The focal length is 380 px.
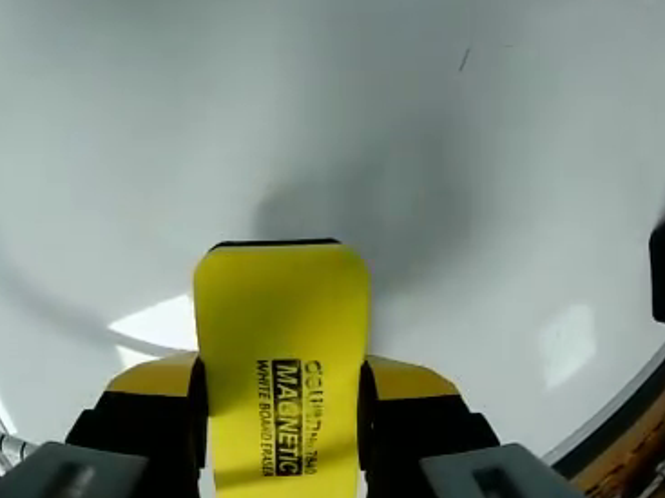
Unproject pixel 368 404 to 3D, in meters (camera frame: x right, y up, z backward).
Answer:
(0.009, -0.037, -0.086)

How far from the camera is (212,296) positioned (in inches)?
3.66

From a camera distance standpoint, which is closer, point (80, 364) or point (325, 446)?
point (325, 446)

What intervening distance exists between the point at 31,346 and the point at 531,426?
0.294m

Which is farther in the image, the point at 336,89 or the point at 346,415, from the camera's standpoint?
the point at 336,89

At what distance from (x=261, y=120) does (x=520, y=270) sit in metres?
0.152

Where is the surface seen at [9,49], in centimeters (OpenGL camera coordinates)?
(-17.8, 10.5, -13.3)

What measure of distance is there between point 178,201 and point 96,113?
0.201ft

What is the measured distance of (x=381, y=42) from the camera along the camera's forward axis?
16.5 cm

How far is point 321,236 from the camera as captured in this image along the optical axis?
0.168 meters

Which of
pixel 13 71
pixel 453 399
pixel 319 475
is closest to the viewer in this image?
pixel 453 399

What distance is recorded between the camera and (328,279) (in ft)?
0.321

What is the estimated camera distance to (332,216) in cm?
16.9

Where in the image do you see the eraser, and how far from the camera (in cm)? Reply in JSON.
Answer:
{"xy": [278, 377], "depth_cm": 9.7}

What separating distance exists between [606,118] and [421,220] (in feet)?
0.504

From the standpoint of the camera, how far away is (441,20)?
0.168 metres

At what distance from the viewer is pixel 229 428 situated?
0.321ft

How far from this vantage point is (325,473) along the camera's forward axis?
10.2cm
